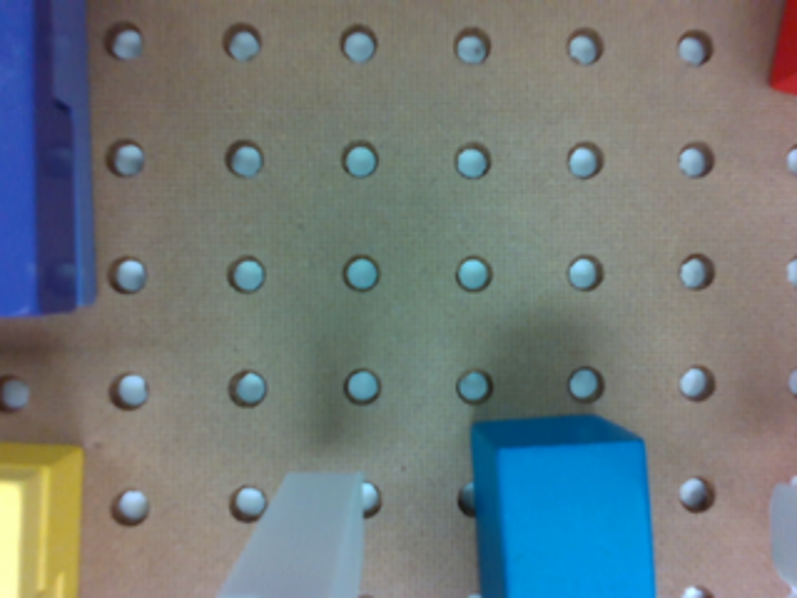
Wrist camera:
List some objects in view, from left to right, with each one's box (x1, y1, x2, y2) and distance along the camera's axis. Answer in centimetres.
yellow plastic block: [0, 444, 85, 598]; 14.5 cm
dark blue plastic block: [0, 0, 95, 316]; 14.2 cm
light blue block: [471, 416, 655, 598]; 14.3 cm

